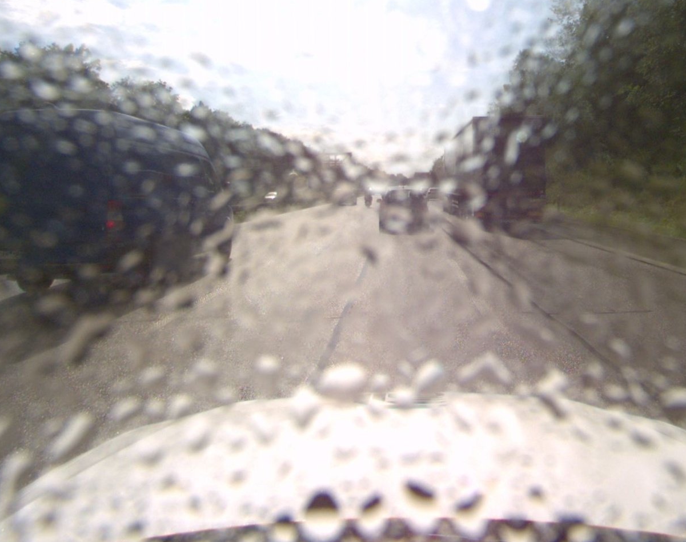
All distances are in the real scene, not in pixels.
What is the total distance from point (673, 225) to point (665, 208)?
306 centimetres

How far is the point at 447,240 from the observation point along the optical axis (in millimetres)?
15372

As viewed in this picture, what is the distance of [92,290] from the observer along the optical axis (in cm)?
739

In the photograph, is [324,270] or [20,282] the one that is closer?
[20,282]

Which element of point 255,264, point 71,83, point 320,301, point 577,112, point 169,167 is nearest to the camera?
point 320,301

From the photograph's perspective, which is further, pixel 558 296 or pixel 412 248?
pixel 412 248

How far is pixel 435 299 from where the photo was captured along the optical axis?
7454 mm

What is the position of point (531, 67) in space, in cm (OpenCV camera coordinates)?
(1766, -1855, 4803)

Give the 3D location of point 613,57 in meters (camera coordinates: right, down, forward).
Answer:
(16.68, -12.85, 31.19)

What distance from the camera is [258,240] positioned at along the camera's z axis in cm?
1654

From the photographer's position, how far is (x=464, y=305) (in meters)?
7.24

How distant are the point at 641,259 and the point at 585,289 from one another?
12.5 ft

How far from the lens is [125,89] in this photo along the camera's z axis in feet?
246

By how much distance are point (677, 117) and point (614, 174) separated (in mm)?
5316

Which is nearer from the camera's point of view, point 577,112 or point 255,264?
point 255,264

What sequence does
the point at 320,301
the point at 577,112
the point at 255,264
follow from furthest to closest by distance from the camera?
the point at 577,112 > the point at 255,264 > the point at 320,301

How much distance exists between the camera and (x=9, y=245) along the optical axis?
706 centimetres

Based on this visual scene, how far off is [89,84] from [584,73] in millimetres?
56562

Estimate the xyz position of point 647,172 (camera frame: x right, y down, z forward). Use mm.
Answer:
(16207, -5111, 27627)

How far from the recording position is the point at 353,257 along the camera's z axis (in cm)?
1203

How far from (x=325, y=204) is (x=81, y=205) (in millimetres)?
45688

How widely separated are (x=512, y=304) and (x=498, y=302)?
0.61ft

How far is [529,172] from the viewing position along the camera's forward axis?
1855cm
